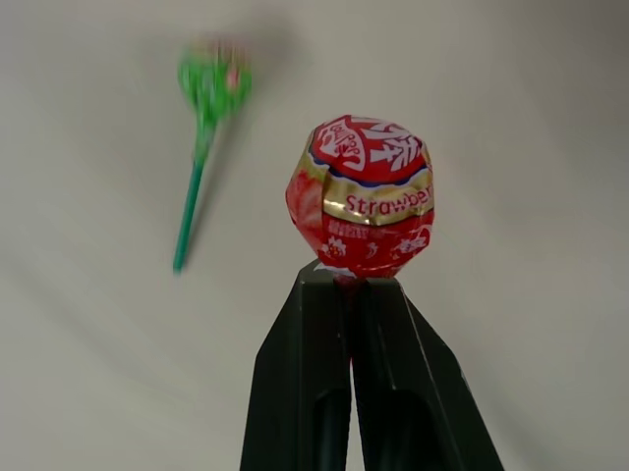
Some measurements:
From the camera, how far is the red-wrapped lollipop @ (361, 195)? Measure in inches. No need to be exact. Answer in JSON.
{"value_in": 3}
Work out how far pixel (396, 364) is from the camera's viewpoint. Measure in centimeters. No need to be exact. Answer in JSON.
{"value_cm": 6}
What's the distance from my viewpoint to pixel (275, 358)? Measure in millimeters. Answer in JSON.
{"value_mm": 65}
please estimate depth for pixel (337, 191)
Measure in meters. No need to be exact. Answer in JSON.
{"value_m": 0.07}
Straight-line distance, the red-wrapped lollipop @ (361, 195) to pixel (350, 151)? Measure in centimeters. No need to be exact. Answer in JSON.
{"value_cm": 1}
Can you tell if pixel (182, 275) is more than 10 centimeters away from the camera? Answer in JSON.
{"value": true}
